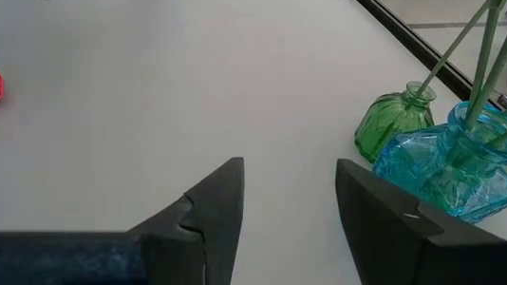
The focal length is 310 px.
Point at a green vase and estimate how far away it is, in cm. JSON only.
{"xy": [398, 114], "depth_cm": 28.1}
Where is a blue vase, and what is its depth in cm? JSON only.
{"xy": [438, 161], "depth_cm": 19.0}
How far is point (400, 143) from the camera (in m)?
0.208
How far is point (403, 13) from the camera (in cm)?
276.0
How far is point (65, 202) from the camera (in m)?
0.230
